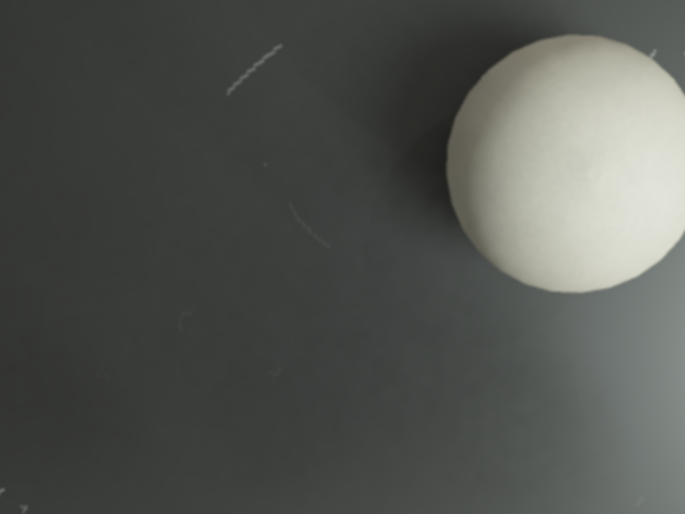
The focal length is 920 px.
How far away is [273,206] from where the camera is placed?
7.10 inches

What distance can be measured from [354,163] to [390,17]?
0.028 meters

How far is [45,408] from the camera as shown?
0.191 meters

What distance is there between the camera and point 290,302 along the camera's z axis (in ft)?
0.600

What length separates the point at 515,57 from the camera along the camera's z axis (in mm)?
144

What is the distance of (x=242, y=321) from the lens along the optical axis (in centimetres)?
18.4

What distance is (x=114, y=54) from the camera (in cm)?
17.9

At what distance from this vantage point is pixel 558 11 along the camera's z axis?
0.555ft

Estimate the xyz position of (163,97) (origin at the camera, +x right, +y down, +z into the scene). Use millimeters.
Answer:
(-33, -30, 179)

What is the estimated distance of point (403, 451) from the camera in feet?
0.608

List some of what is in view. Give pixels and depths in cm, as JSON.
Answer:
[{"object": "ball", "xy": [575, 163], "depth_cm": 13.1}]

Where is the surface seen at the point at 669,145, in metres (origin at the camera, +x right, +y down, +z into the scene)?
(0.049, -0.017, 0.133)
